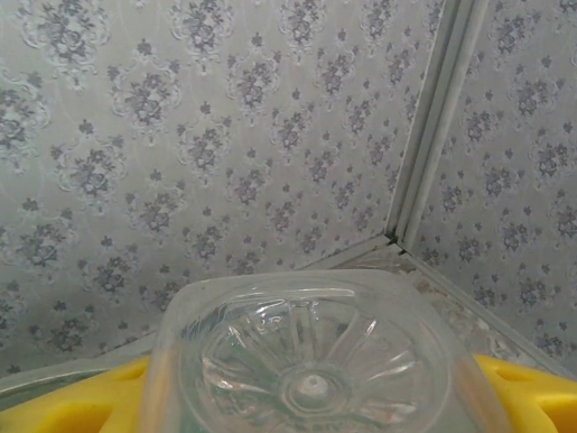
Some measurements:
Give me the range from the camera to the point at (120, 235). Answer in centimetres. The camera is separated from the point at (120, 235) by 47.8 centimetres.
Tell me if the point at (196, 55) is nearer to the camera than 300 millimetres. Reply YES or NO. NO
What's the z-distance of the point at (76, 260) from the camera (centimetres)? The distance between the lens and the point at (76, 260) is 46.4 centimetres.
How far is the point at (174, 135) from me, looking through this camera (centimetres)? Along the camera's viewing axis, the point at (174, 135) is 45.4 centimetres out.
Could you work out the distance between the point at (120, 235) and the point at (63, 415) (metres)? The vector from the point at (120, 235) to the point at (63, 415) has a length of 0.430 metres.
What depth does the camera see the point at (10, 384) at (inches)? Looking through the camera, the point at (10, 384) is about 7.4 inches away.
